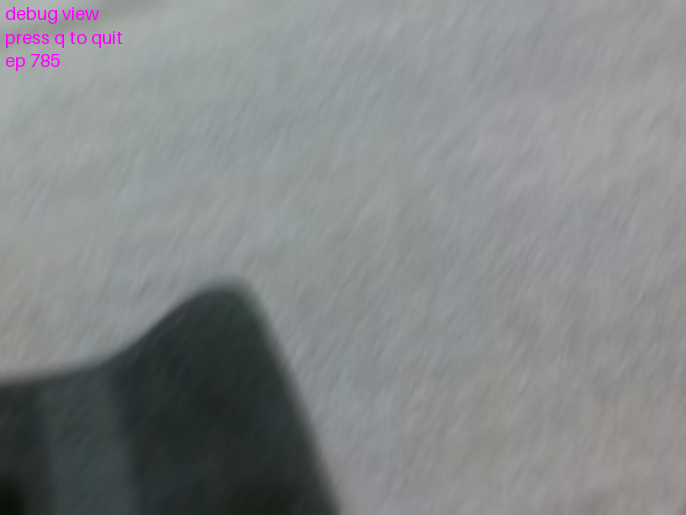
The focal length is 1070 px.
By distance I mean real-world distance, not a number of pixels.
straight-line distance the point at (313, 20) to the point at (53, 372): 23 centimetres
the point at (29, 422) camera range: 35 centimetres
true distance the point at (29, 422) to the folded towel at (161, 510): 6 centimetres
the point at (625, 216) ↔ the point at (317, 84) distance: 15 centimetres
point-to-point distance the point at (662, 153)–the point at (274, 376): 18 centimetres
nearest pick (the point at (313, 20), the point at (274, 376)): the point at (274, 376)
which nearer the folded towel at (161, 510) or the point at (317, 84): the folded towel at (161, 510)
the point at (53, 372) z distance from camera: 37 centimetres
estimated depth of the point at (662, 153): 42 centimetres
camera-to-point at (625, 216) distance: 40 centimetres
